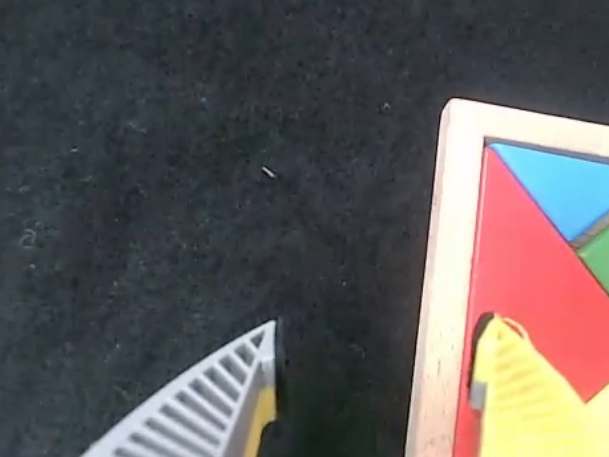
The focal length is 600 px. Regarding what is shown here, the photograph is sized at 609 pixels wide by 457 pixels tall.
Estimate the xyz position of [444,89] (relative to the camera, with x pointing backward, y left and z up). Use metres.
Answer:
(-0.178, -0.041, 0.041)

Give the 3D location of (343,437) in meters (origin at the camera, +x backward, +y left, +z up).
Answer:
(-0.152, -0.010, -0.053)

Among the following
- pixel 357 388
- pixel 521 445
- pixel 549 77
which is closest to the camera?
pixel 521 445

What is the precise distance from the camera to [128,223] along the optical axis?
0.528ft

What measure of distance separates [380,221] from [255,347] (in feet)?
0.19

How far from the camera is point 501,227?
0.16 metres

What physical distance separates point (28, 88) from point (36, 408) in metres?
0.09

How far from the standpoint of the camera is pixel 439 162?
168 mm

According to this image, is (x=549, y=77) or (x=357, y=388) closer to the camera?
(x=357, y=388)

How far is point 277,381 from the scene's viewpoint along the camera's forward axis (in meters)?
0.12

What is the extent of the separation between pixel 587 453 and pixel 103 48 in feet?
0.50

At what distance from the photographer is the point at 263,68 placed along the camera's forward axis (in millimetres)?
175

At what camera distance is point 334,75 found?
0.579 feet

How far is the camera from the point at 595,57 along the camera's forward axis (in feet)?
0.61

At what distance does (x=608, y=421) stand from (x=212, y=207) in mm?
116

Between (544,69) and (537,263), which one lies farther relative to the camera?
(544,69)

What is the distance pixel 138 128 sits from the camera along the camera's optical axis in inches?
6.59

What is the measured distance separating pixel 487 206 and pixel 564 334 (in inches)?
1.51

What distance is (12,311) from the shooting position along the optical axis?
153 mm

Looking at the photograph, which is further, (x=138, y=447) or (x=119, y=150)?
(x=119, y=150)

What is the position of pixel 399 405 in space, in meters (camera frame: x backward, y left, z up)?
(-0.156, -0.025, -0.046)

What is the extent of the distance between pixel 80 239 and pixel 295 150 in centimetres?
6.2

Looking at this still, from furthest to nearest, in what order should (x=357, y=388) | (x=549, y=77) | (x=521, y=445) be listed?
(x=549, y=77) > (x=357, y=388) > (x=521, y=445)
